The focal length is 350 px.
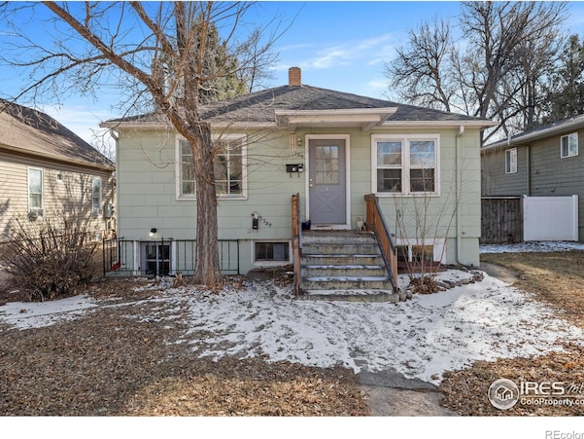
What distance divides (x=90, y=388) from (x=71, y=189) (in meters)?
12.8

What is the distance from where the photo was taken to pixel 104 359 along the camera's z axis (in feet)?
11.2

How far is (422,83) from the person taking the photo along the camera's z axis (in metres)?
21.5

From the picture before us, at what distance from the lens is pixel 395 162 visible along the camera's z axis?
26.1 ft

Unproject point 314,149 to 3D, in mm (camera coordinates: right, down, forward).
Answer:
(519, -1612, 7978)

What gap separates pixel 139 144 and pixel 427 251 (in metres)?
7.02

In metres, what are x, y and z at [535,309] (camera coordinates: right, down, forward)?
(3.48, 1.27, 4.89)

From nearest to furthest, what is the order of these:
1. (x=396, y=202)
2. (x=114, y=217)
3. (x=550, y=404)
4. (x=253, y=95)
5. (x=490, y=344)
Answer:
1. (x=550, y=404)
2. (x=490, y=344)
3. (x=396, y=202)
4. (x=253, y=95)
5. (x=114, y=217)

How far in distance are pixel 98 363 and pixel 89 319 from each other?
155 centimetres

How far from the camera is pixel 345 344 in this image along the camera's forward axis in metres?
3.81

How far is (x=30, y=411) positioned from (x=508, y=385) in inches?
147

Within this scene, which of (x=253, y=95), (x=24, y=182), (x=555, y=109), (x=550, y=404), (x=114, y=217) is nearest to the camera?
(x=550, y=404)

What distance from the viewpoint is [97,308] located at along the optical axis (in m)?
5.20

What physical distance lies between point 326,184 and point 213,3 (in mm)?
4194

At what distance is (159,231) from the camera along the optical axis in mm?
7946

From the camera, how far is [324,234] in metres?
6.97

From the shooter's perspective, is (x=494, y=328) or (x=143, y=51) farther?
(x=143, y=51)

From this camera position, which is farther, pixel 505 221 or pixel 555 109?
pixel 555 109

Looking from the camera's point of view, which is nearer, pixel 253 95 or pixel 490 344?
pixel 490 344

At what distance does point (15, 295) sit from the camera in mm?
6024

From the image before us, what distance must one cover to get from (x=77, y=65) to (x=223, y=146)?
2491 mm

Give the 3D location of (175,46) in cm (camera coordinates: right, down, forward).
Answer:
(-188, -280, 563)

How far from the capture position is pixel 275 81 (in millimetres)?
7255
